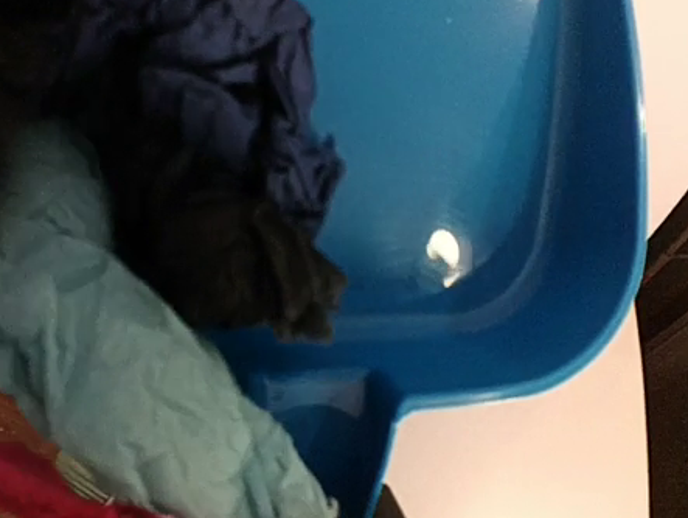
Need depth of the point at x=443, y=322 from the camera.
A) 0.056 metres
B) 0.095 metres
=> B
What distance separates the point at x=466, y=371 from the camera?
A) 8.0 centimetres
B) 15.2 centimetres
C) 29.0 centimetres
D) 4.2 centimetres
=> A
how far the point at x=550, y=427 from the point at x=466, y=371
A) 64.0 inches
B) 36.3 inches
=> B
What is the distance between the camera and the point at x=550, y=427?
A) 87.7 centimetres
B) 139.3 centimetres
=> A
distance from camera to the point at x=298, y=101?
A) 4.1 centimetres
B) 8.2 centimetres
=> B
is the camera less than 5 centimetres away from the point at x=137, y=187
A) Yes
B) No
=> B
